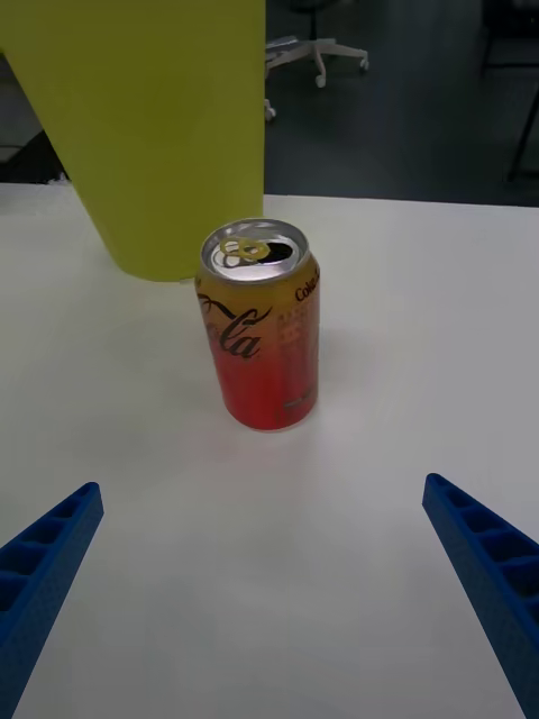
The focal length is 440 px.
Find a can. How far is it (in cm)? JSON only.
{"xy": [258, 300], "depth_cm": 20.4}
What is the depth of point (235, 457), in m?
0.274
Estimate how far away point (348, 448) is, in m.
0.273
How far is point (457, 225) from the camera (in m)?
0.421
